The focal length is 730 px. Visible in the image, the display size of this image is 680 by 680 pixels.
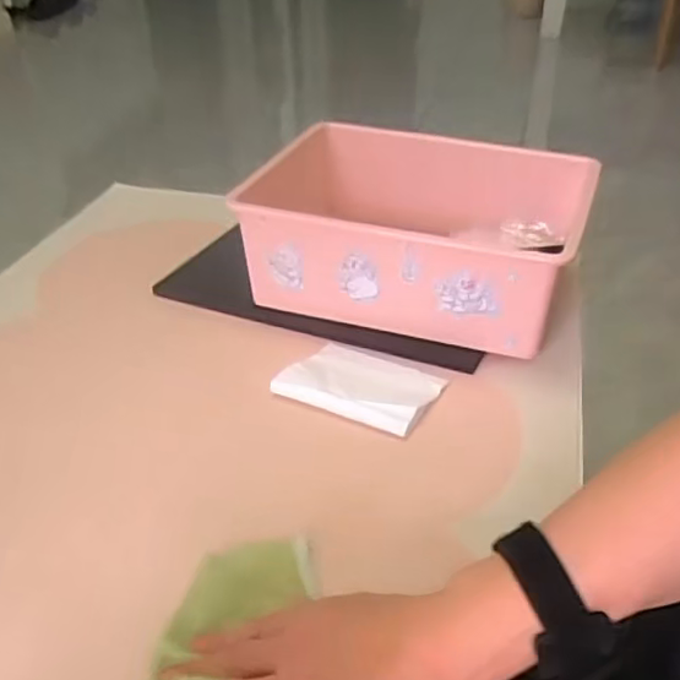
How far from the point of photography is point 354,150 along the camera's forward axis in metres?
0.82

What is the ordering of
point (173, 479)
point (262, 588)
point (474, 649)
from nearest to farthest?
point (474, 649) → point (262, 588) → point (173, 479)

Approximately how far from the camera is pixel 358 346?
0.68 metres

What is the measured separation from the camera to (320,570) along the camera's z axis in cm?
45.9

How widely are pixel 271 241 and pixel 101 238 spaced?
0.902 ft

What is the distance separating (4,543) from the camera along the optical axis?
49.1 cm

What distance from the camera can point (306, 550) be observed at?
0.47m

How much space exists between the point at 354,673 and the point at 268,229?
43.1 cm

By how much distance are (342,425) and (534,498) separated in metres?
0.16

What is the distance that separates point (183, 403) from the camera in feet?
2.03

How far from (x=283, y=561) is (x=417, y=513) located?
0.10m

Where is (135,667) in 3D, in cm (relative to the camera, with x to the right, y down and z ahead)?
(-11.8, 19.0, 41.0)

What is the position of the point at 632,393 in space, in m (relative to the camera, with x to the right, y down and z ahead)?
(0.521, 0.097, 1.264)

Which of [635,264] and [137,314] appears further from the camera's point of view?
[635,264]

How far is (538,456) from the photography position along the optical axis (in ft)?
1.77

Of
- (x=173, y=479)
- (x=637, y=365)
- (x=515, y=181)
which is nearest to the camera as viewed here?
(x=173, y=479)

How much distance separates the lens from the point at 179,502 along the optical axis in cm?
52.4

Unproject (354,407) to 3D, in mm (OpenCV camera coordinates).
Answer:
(13, 56, 592)

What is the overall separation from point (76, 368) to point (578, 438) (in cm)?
43.0

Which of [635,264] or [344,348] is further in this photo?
[635,264]

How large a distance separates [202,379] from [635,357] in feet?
3.03

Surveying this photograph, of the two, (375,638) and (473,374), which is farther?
(473,374)

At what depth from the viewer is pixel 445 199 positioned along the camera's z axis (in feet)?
2.65
